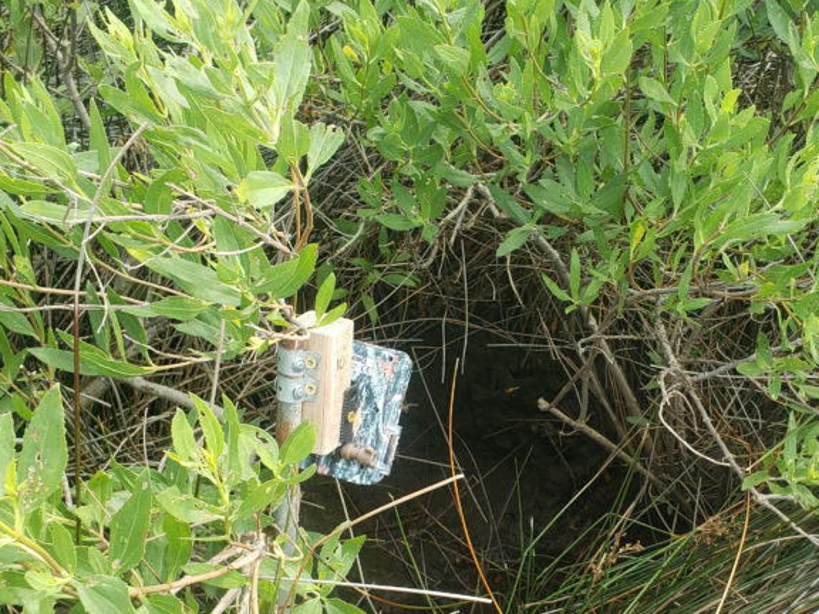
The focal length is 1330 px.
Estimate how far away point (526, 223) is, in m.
1.358
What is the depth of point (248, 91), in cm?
94.1
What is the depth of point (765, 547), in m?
1.629
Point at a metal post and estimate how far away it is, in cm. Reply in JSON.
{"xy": [290, 530], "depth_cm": 111.6}
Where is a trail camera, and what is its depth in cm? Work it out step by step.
Location: (343, 397)
Edge pixels: (309, 313), (378, 482)
Span in pixels = sqrt((378 - 309)**2 + (482 - 313)**2) = 183 px
Actual span ~ 15.0 cm
Distance = focal length * actual span / span in pixels = 1330 * 15.0 / 183 = 109.0 cm
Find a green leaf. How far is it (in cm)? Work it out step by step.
Location: (43, 449)
Edge pixels: (36, 503), (54, 384)
Span in pixels = sqrt((54 - 36)**2 + (503 - 384)**2) = 120 px
Actual span ~ 8.4 cm
Distance = focal length * actual span / span in pixels = 1330 * 8.4 / 120 = 93.1 cm
